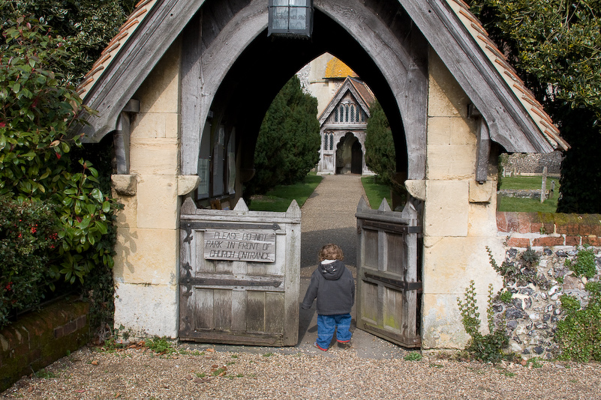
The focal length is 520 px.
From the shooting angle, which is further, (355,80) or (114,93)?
(355,80)

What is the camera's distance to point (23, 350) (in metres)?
4.64

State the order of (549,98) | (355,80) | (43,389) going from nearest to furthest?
(43,389), (549,98), (355,80)

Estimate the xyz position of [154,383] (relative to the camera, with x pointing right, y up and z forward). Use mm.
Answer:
(-1337, -1685, 4746)

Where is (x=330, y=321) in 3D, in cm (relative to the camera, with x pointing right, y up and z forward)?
(33, -135, 571)

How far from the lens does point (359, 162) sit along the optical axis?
41219 mm

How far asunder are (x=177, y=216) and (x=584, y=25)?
16.9 ft

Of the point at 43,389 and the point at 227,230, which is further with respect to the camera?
the point at 227,230

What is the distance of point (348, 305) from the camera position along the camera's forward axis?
566 centimetres

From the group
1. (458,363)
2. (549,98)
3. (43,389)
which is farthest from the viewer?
(549,98)

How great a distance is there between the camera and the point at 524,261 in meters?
5.32

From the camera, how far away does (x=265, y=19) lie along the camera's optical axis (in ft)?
18.3

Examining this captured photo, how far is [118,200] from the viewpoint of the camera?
5652mm

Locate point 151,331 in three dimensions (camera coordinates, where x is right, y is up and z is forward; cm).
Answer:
(-164, -145, 569)

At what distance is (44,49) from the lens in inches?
211

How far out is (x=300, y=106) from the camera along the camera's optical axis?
91.6ft

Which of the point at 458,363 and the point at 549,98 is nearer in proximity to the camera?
the point at 458,363

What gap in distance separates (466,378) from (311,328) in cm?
211

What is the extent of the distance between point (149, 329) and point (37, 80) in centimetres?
282

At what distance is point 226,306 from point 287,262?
849 mm

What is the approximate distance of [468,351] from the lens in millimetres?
5410

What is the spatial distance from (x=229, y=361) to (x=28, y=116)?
9.93 ft

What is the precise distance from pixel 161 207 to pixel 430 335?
3178mm
